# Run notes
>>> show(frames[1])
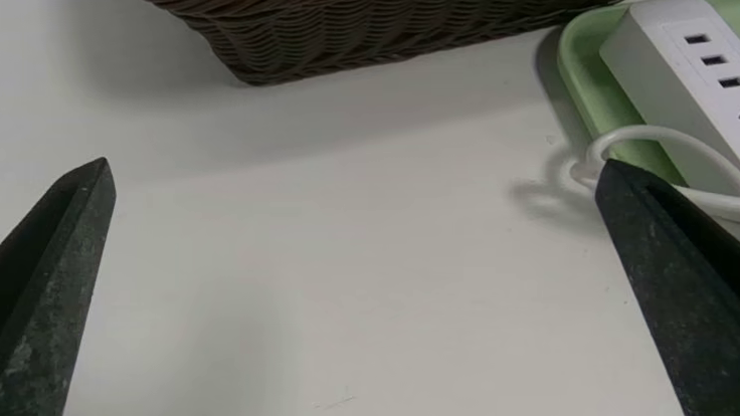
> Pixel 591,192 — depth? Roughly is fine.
approximately 32 cm
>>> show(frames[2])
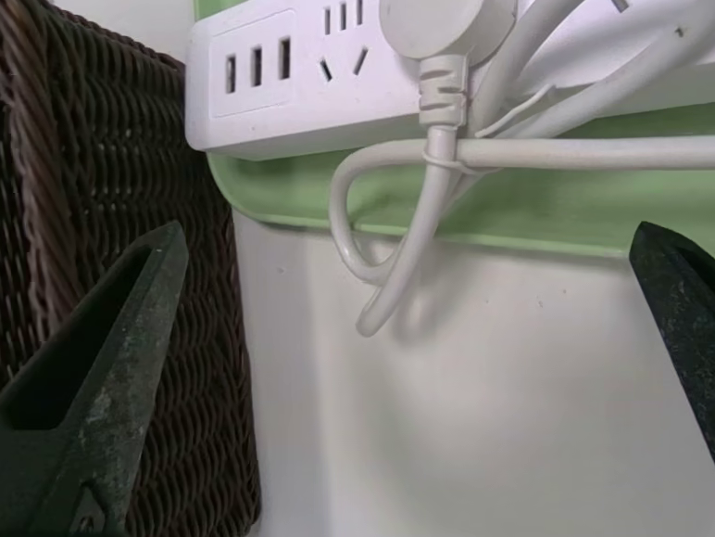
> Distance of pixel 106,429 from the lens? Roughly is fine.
approximately 8 cm
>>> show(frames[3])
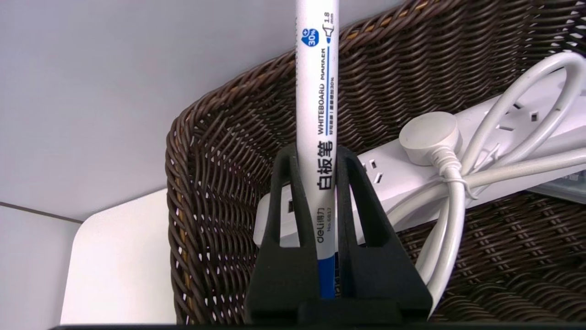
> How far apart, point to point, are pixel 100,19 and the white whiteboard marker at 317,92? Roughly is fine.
approximately 13 cm
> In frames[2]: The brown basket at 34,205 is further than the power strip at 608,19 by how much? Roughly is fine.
approximately 6 cm
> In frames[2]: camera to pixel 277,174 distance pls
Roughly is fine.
approximately 24 cm
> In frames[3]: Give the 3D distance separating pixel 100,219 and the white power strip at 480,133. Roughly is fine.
approximately 37 cm
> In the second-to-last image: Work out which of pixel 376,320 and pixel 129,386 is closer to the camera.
pixel 129,386
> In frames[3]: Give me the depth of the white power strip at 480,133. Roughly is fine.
approximately 14 cm
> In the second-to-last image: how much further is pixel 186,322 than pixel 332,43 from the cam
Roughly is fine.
approximately 8 cm
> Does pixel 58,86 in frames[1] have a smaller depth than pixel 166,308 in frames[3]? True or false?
false
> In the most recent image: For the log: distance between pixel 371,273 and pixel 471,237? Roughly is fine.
approximately 17 cm
